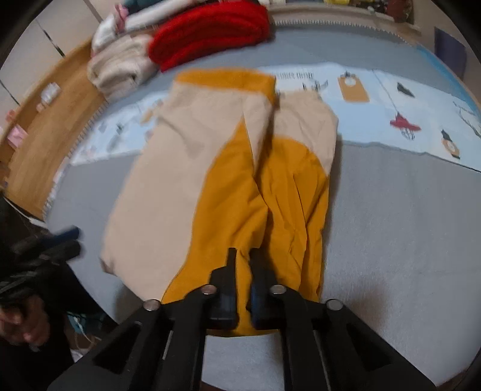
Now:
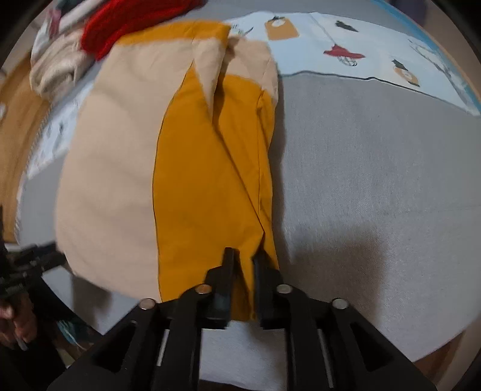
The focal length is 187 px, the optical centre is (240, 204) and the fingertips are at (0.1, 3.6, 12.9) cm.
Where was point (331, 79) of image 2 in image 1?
[395, 154]
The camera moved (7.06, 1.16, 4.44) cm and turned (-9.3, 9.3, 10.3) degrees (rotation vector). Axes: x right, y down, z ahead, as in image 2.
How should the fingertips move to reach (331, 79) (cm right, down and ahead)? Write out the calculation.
Same point in image 1: (395, 154)
Lens distortion: too large to triangulate
Estimated depth ≈ 19.2 cm
Right of the camera ≈ 12.5 cm
Down from the camera ≈ -17.2 cm
From the fingertips = (right, down, depth) - fingertips = (12.5, -17.2, 19.2) - (0.1, 3.6, 12.9) = (12.4, -20.8, 6.3) cm
Would the fingertips close on that exact spot? no
